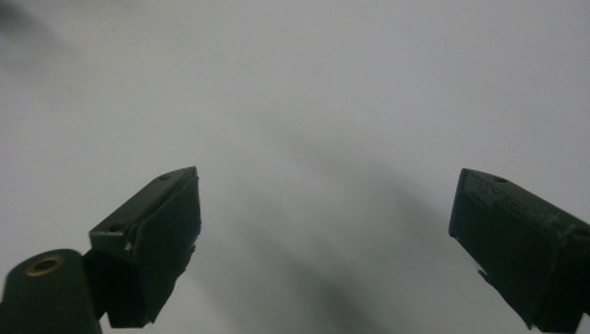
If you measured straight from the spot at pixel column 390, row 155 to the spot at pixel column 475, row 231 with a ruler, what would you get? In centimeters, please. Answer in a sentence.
A string stretched from the spot at pixel column 390, row 155 to the spot at pixel column 475, row 231 would measure 9.5 centimetres.

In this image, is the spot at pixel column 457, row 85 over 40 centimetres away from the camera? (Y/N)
N

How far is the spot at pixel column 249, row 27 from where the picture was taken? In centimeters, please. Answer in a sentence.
The spot at pixel column 249, row 27 appears at a camera distance of 22.7 centimetres.

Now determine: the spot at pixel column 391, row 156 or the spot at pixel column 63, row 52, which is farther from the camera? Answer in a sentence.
Of the spot at pixel column 391, row 156 and the spot at pixel column 63, row 52, the more distant from the viewpoint is the spot at pixel column 63, row 52.

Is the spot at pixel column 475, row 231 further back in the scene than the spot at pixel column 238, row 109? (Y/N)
N

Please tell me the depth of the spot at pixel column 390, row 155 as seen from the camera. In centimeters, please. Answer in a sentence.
The distance from the camera to the spot at pixel column 390, row 155 is 17.4 centimetres.

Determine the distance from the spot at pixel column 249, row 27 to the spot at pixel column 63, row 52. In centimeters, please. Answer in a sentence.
The estimated distance from the spot at pixel column 63, row 52 to the spot at pixel column 249, row 27 is 14.0 centimetres.

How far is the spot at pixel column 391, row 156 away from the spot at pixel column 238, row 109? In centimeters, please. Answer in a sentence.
The spot at pixel column 391, row 156 and the spot at pixel column 238, row 109 are 9.8 centimetres apart.

